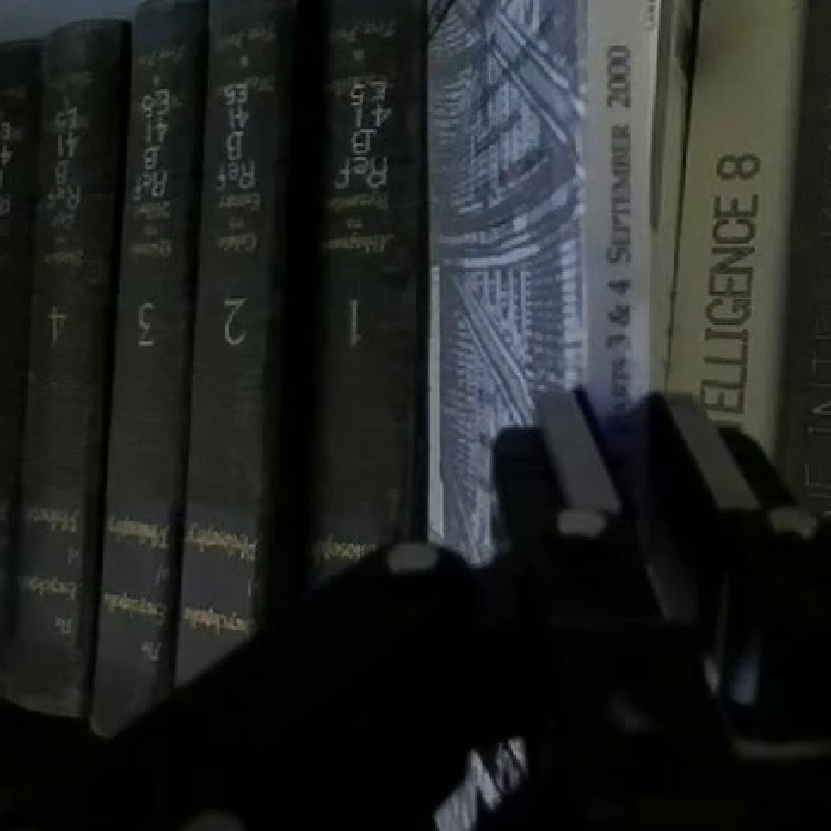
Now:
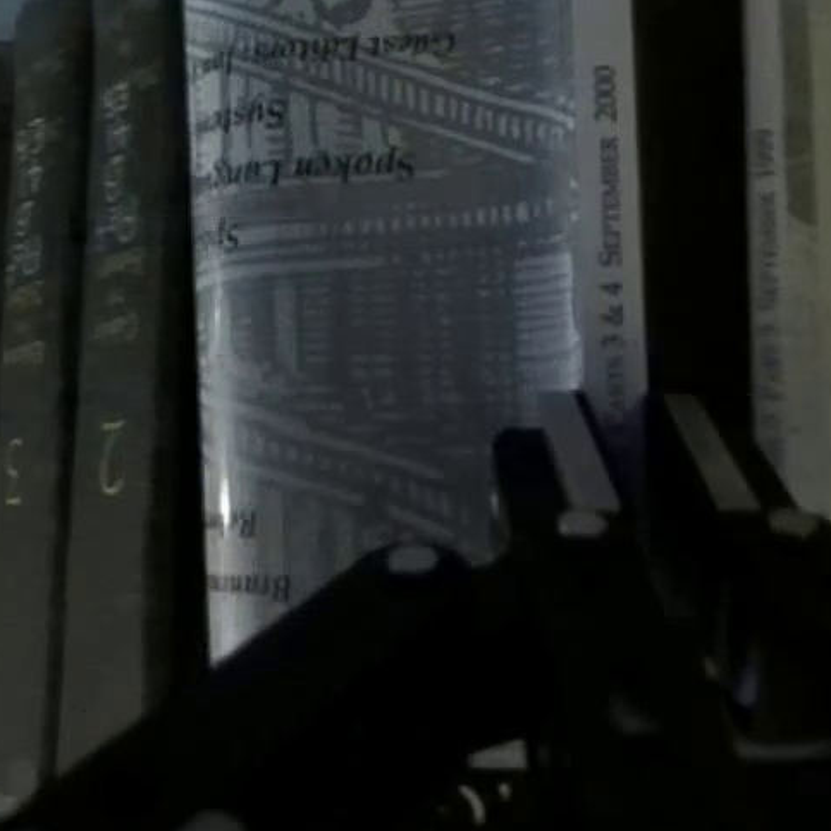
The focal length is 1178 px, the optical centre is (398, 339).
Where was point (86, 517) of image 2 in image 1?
[210, 356]
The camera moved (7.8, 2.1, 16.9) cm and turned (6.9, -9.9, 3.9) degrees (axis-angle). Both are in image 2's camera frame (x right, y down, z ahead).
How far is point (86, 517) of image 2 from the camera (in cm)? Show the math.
In image 1: (210, 356)
Lens distortion: small
Corrected for the turn = (210, 356) rotated by (-6.9, 9.9, -3.9) degrees = (421, 504)
Parallax in x = 421 − 86 = 335 px
Pixels from centre = 421 − 398 = 23 px
Depth = (focal length × move right − pixels from centre × move ahead) ÷ parallax = (1178 × 7.8 − 23 × 16.9) ÷ 335 = (9188.4 − 388.7) ÷ 335 = 8799.7 ÷ 335 = 26.3 cm
